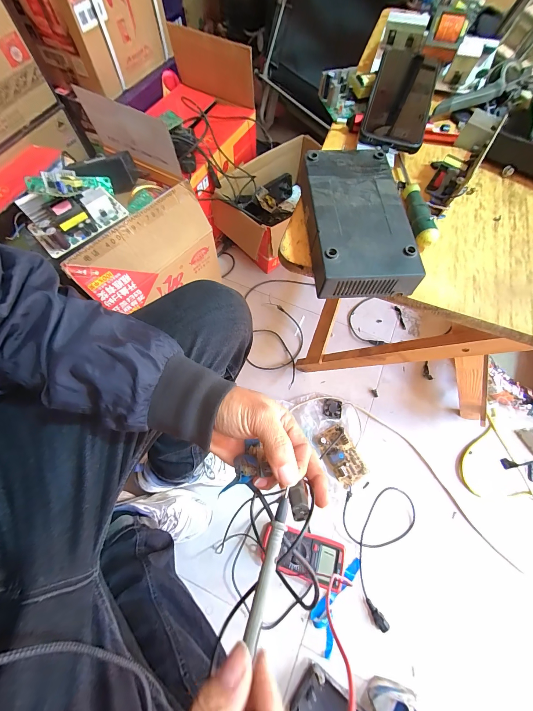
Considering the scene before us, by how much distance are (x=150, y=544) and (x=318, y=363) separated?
52.2 centimetres

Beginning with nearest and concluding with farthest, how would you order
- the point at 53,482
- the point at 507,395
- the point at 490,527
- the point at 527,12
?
1. the point at 53,482
2. the point at 527,12
3. the point at 490,527
4. the point at 507,395

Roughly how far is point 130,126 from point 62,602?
87.9 centimetres

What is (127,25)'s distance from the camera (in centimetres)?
68.9

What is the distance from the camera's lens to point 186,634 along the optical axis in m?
0.40

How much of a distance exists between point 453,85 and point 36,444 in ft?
2.42

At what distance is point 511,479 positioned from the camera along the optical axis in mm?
705

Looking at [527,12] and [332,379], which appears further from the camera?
[332,379]

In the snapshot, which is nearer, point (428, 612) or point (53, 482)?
point (53, 482)

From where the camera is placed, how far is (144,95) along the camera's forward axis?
81.1 centimetres

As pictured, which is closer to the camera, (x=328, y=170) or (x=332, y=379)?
(x=328, y=170)

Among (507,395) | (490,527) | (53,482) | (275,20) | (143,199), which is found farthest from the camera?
(275,20)

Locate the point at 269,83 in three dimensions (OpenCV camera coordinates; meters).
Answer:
(0.012, -0.941, 0.950)

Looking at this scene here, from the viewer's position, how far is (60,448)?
29.9cm

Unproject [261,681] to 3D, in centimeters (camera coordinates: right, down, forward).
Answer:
(-0.3, 20.4, 17.2)

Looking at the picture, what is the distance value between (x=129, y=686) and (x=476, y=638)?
72.9 cm

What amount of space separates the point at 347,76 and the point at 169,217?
38.5 centimetres

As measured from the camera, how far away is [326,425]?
0.76 m

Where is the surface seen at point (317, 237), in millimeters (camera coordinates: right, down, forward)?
(52, -118, 276)

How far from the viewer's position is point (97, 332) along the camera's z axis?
10.38 inches

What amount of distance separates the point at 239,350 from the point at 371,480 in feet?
1.88

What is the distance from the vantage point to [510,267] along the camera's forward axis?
302mm

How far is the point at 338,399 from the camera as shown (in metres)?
0.79
